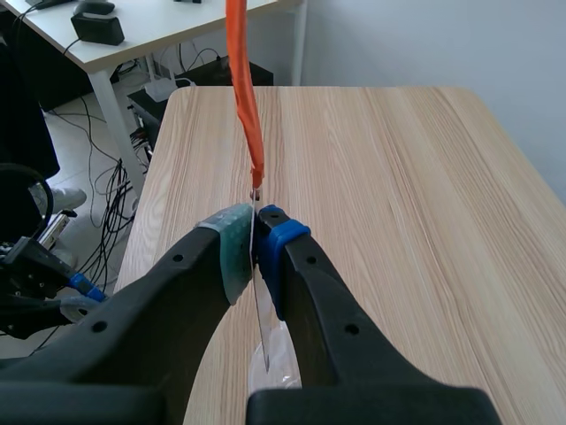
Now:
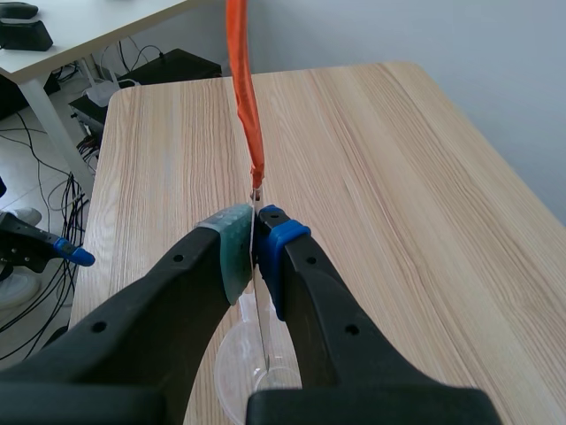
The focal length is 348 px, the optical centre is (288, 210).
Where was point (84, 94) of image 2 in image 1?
[142, 88]
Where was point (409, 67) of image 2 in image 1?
[465, 95]
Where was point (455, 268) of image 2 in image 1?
[497, 306]
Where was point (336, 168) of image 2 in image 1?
[382, 188]
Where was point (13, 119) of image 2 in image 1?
[76, 104]
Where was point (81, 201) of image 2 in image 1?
[125, 188]
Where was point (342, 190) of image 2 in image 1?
[386, 211]
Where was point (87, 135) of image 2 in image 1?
[140, 126]
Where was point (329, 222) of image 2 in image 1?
[370, 241]
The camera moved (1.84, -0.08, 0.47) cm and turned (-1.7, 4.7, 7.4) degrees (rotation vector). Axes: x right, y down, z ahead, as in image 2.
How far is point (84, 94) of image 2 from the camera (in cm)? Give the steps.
In image 1: (142, 88)
Lens distortion: small
With the camera's turn undone = (142, 88) rotated by (1.7, -4.7, -7.4) degrees = (89, 94)
Shift in x = 89 − 84 = 5 px, too small to triangulate
Estimated depth ≈ 108.9 cm
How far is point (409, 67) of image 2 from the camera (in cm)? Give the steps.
In image 1: (465, 95)
Lens distortion: small
With the camera's turn undone = (465, 95) rotated by (1.7, -4.7, -7.4) degrees = (416, 68)
Shift in x = 416 − 409 = 7 px, too small to triangulate
Estimated depth ≈ 68.2 cm
